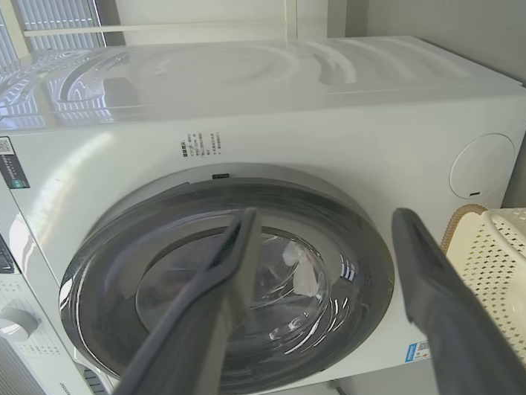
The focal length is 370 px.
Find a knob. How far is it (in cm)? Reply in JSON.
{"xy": [13, 325], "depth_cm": 49.0}
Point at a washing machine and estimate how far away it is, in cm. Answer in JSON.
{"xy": [82, 167], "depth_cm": 40.2}
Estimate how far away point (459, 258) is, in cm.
55.0
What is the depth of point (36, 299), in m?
0.487
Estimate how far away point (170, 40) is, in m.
1.048
